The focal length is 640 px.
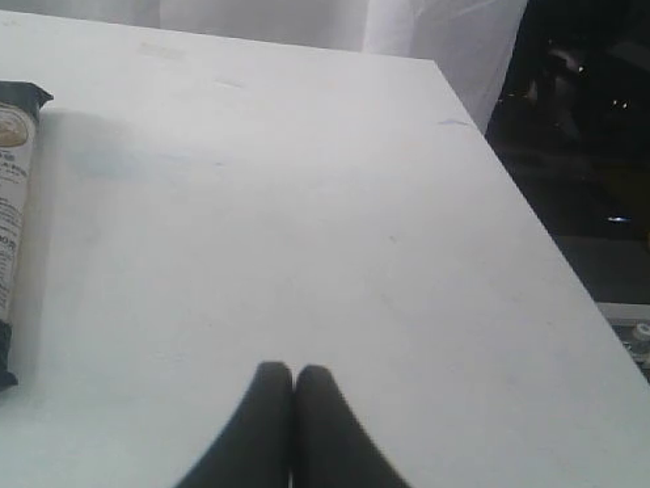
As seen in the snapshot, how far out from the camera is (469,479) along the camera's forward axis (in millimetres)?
300

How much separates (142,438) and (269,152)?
27.6 cm

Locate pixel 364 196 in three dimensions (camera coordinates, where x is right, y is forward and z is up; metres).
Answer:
(0.030, 0.481, 0.036)

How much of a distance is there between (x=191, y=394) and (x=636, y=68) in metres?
2.646

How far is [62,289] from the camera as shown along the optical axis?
0.349 meters

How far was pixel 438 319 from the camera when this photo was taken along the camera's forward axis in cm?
38.5

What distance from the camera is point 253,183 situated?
0.468 m

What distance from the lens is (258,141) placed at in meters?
0.520

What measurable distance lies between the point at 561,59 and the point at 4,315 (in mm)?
2833

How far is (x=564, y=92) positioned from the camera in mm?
2617

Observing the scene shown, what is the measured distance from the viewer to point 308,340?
352 mm

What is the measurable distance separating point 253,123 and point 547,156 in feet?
5.847

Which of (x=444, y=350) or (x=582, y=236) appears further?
(x=582, y=236)

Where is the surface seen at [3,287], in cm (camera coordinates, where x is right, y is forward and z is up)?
(-15.7, 31.0, -2.1)

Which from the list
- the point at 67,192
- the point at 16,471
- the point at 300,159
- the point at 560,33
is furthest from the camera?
the point at 560,33

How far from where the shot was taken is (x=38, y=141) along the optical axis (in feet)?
1.519

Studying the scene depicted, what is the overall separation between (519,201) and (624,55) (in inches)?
93.71

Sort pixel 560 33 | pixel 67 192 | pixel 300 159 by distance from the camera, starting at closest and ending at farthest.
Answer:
pixel 67 192, pixel 300 159, pixel 560 33

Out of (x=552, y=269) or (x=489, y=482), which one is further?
(x=552, y=269)

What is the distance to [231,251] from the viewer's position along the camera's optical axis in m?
0.401

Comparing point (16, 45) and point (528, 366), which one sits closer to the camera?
point (528, 366)

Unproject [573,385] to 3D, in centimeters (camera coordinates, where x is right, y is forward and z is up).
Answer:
(13.5, 36.1, -7.7)

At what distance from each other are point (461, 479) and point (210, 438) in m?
0.116
